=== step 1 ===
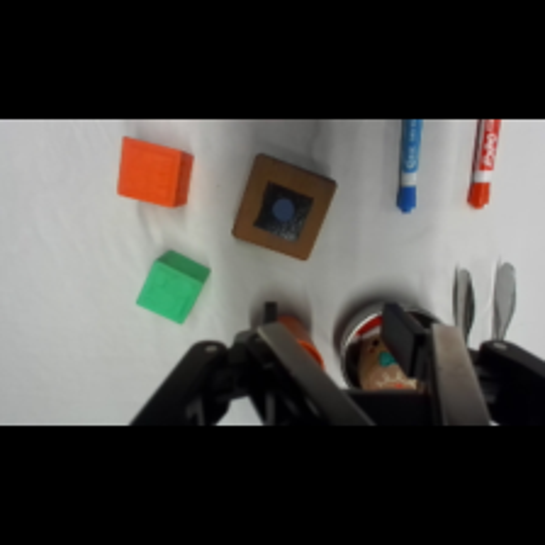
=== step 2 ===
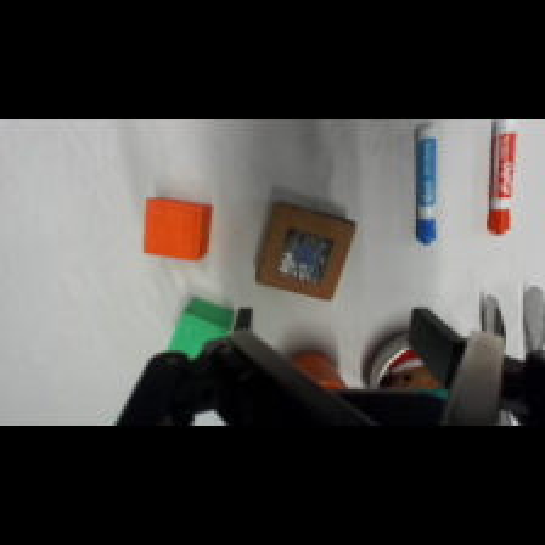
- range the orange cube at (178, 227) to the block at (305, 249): 133 mm.
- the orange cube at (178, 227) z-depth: 296 mm.
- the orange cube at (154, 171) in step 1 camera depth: 289 mm.
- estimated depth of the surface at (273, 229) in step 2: 312 mm.
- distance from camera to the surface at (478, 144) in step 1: 332 mm.
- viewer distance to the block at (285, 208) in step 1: 315 mm.
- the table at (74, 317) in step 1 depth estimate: 384 mm.
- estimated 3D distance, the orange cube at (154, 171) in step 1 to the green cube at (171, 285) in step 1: 118 mm.
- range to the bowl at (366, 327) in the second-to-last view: 356 mm.
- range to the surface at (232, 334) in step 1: 396 mm.
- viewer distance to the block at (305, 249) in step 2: 317 mm.
